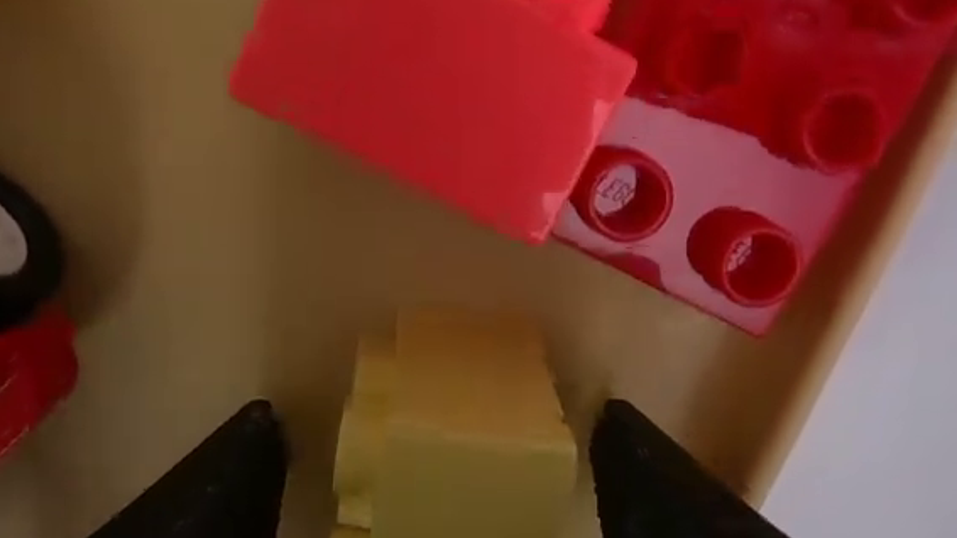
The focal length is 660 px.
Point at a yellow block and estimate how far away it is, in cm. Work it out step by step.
Pixel: (455, 471)
Edges: (339, 449), (574, 476)
Size in pixels = sqrt((574 - 339)^2 + (476 - 449)^2) = 237 px
Real size: about 2.4 cm
Depth = focal length * real size / size in pixels = 660 * 2.4 / 237 = 6.7 cm
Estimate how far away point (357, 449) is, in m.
0.068
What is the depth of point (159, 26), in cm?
8.8
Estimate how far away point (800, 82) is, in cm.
7.0
